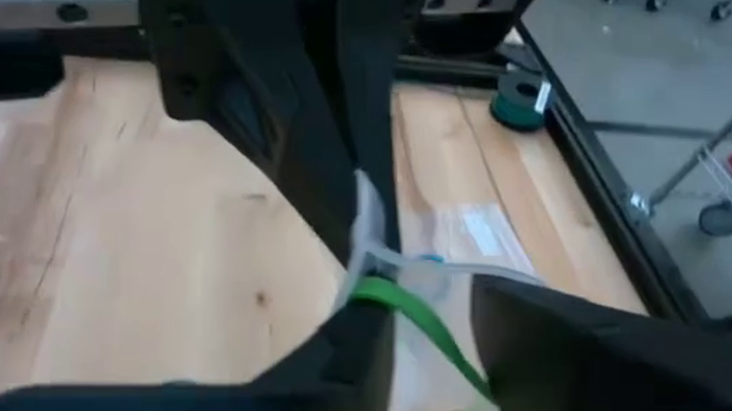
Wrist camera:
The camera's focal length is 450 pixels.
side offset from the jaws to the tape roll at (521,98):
13 cm to the right
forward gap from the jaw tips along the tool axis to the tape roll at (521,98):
41 cm
